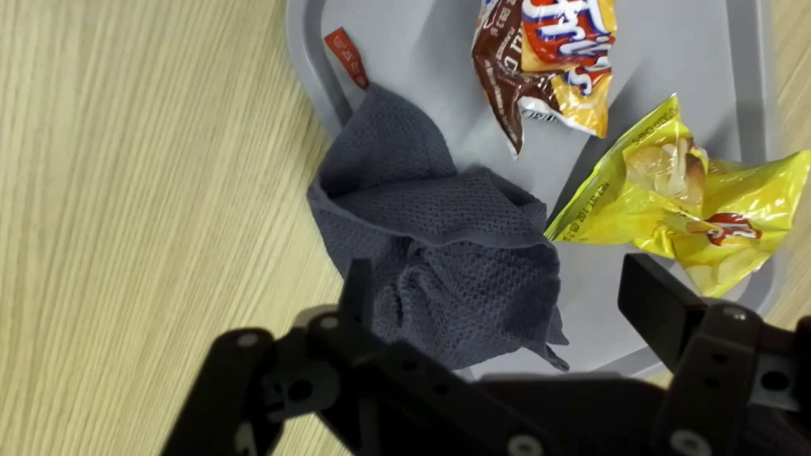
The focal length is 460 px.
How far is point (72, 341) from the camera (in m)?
0.335
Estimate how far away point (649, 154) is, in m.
0.318
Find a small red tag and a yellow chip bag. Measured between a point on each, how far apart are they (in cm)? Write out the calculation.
Small red tag: pixel (339, 43), depth ≈ 28.4 cm
Yellow chip bag: pixel (699, 208), depth ≈ 32.9 cm
Offset across the image ≈ 26.8 cm
Depth offset = 32.9 − 28.4 = 4.5 cm
Total distance = √(offset across the image² + depth offset²) = √(26.8² + 4.5²) = 27.2 cm
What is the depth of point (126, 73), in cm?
27.7
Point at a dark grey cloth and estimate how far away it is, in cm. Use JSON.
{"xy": [446, 227], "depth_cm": 27.8}
